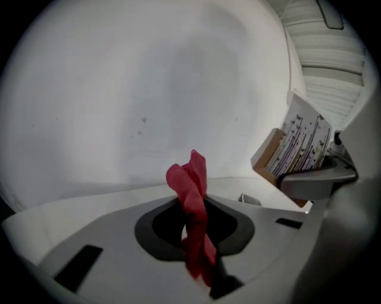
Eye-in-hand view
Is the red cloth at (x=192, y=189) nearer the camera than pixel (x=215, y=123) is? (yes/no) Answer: yes
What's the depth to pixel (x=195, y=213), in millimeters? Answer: 85 mm
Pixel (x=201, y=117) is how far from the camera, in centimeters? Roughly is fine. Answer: 19 cm
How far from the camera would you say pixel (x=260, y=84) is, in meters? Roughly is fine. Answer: 0.22 m
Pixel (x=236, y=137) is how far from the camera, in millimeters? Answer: 262 mm
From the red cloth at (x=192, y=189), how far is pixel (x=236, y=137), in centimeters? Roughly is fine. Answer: 23 cm
